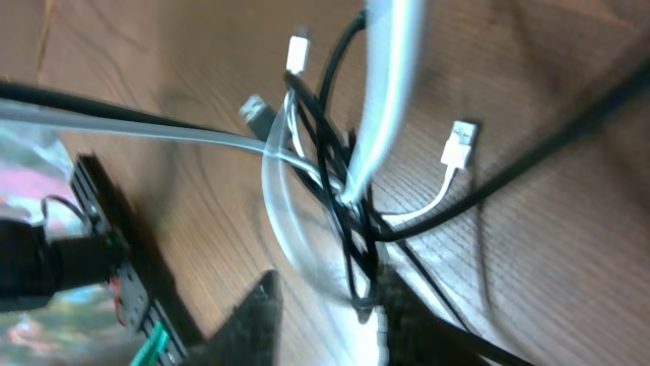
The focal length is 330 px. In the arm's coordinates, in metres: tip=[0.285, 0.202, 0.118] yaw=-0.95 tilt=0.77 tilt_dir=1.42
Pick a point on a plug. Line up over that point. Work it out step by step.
Plug: at (459, 146)
Going straight down, the gripper lands at: (443, 253)
Error right in the image ≈ 0.012 m
Error up in the image ≈ 0.063 m
Image right, in the arm's axes = (cos(yaw), sin(yaw)) = (cos(-0.95), sin(-0.95)) = (0.582, -0.813)
Image up, in the arm's axes = (-sin(yaw), cos(yaw)) = (0.813, 0.582)
Move = error right * image right + error up * image up = 0.012 * (0.582, -0.813) + 0.063 * (0.813, 0.582) = (0.058, 0.027) m
Target = tip + move = (0.285, 0.202) + (0.058, 0.027) = (0.343, 0.229) m
Distance to move = sqrt(0.058^2 + 0.027^2) = 0.064 m
Lined up already (within 0.02 m)? 0.064 >= 0.02, so no
